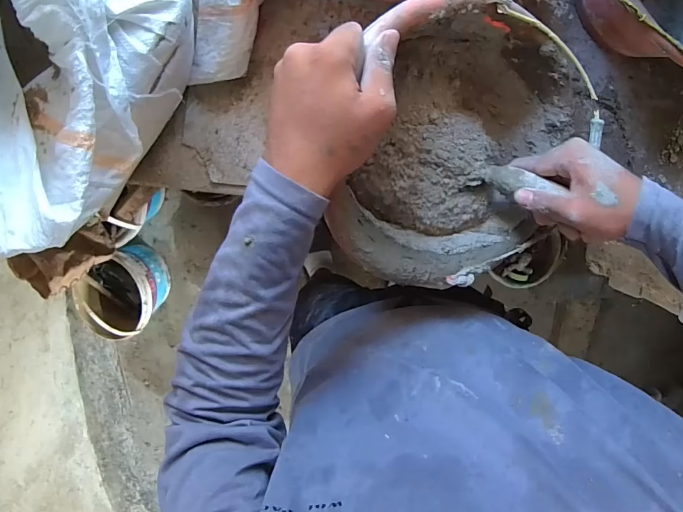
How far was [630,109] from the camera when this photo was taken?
555 millimetres

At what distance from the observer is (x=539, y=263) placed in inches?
49.88

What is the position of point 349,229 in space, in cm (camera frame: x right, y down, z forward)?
(0.7, -2.3, 37.5)

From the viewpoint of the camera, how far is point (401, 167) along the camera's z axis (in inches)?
16.68

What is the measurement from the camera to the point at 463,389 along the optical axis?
345 mm

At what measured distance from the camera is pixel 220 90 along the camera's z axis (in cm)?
55.3

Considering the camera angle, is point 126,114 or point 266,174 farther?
point 126,114

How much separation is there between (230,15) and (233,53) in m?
0.053

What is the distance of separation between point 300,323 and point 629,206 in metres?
0.534

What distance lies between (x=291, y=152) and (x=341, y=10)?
0.353 meters

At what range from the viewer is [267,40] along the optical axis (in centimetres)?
53.6

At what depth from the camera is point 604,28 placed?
469mm

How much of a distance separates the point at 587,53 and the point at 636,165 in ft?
0.672

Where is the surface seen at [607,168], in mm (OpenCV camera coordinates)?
(229, -72, 316)

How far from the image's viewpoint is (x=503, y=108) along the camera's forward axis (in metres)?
0.458

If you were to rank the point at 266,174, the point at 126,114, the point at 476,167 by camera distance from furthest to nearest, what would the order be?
the point at 476,167 > the point at 126,114 > the point at 266,174

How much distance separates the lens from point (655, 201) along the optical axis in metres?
0.293

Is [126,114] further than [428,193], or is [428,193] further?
[428,193]

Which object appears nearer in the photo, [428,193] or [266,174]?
[266,174]

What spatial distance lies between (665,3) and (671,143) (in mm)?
249

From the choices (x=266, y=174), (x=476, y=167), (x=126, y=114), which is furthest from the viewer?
(x=476, y=167)

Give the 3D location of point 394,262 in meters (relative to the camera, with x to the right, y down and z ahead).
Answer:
(0.049, 0.006, 0.401)

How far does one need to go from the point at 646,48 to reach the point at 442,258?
41.9 cm
